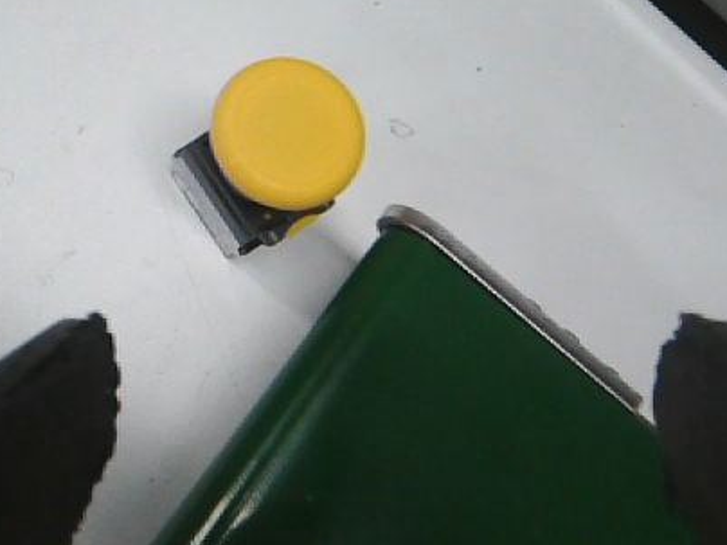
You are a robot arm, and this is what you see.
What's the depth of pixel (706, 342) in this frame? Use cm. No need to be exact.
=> about 10 cm
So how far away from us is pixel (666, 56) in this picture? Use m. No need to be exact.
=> about 0.34 m
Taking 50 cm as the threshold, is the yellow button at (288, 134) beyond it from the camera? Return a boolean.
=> false
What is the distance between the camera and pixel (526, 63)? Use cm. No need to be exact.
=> about 32 cm
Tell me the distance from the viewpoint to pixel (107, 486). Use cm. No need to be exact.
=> about 26 cm
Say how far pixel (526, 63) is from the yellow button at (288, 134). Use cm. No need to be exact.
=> about 14 cm
